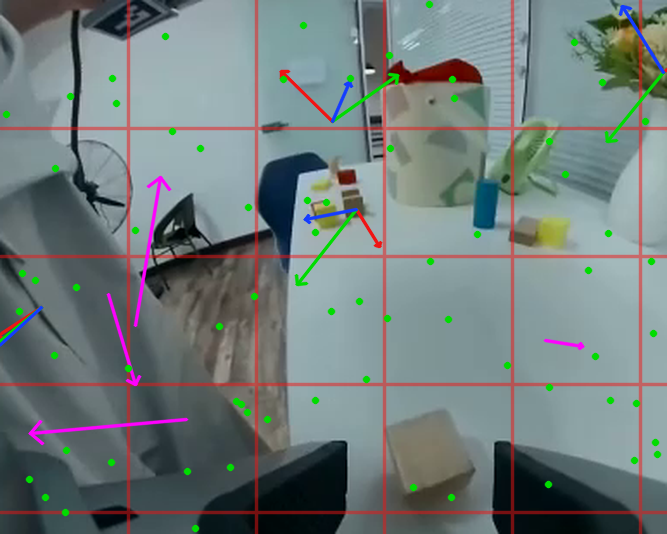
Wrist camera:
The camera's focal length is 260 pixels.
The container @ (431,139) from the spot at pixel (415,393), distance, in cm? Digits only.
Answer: 35.1
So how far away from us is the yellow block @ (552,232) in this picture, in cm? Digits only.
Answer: 23.1
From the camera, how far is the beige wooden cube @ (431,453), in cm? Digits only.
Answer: 7.9
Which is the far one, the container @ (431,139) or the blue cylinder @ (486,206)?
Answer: container
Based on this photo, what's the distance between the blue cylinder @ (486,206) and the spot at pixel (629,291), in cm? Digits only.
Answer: 19.4
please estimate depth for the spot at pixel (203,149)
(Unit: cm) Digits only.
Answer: 236.5
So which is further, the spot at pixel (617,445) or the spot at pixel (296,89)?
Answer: spot at pixel (296,89)
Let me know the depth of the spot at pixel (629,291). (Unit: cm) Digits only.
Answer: 14.3
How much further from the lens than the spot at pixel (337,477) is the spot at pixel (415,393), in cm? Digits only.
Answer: 5.7
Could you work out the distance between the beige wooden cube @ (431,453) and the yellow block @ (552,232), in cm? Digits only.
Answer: 28.5
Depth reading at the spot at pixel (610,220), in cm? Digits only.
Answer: 24.1
